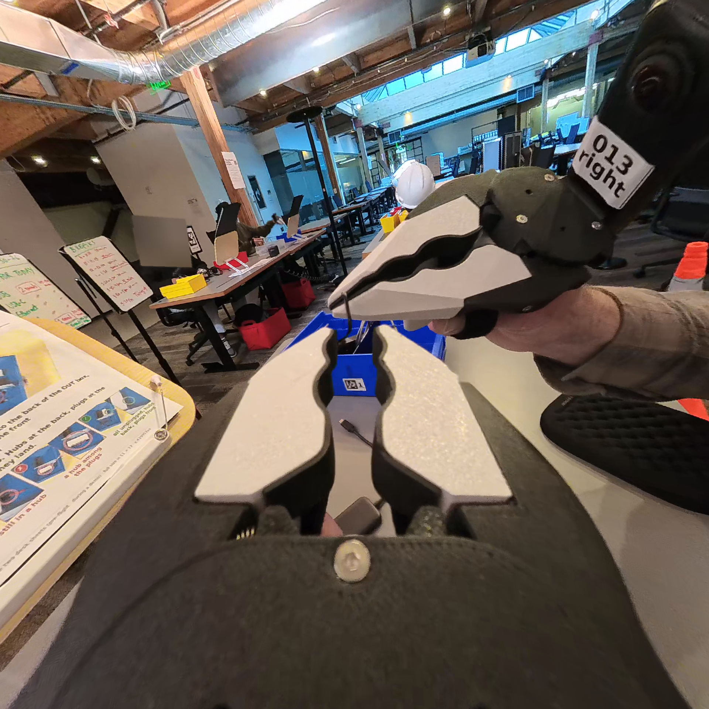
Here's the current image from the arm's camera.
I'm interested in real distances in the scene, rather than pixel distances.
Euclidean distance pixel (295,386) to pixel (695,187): 112.0 inches
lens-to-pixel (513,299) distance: 5.8 inches
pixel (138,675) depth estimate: 1.5 inches
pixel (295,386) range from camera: 3.6 inches
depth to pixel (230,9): 111.9 inches
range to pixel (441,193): 6.8 inches
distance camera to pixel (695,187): 70.1 inches
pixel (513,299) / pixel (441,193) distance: 3.0 inches
